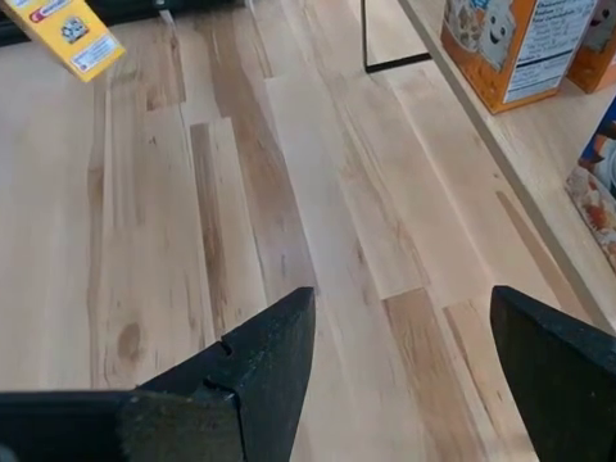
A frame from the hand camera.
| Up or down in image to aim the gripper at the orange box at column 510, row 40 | up |
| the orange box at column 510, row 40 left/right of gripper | right |
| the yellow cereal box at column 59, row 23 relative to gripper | left: 244 mm, up: 93 mm, forward: 250 mm |
